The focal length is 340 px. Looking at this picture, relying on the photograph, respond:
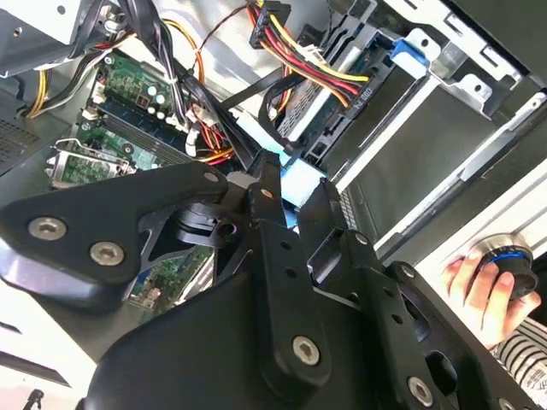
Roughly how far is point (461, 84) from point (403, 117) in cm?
2.9

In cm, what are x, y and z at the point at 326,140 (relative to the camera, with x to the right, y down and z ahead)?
(3.0, -3.4, 18.5)

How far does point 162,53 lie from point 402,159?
194mm

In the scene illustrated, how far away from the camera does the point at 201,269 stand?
1.102 feet

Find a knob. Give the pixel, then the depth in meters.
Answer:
[520, 275], 0.377 meters

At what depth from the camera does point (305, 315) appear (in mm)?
70

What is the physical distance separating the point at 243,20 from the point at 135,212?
0.861 feet

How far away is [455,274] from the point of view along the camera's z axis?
1.393 ft

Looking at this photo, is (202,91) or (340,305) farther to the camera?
(202,91)

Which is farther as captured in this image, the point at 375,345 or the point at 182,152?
the point at 182,152

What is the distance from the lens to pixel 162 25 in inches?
9.22

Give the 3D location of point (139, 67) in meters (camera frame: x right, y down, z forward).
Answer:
(-0.118, -0.121, 0.300)

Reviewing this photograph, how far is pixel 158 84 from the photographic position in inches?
11.90

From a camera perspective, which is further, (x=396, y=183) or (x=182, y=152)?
(x=182, y=152)

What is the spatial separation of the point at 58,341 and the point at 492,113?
0.19m

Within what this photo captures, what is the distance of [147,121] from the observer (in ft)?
1.01

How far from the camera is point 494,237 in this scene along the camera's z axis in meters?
0.41

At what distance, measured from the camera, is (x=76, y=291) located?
0.06 meters
